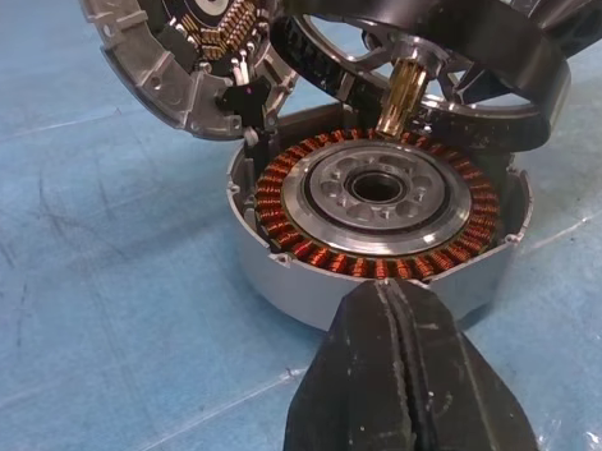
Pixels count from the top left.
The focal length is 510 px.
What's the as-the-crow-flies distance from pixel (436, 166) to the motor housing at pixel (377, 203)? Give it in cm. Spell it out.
Three centimetres
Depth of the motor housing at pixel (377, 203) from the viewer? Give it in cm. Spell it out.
Fifteen centimetres
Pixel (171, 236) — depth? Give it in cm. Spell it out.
Nineteen centimetres
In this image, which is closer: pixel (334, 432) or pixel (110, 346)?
Pixel (334, 432)
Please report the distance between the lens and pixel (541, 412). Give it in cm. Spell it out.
Thirteen centimetres
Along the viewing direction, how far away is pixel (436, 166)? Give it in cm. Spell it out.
Seventeen centimetres
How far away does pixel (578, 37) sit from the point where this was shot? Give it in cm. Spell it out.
Twelve centimetres
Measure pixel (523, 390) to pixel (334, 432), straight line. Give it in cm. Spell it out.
Ten centimetres
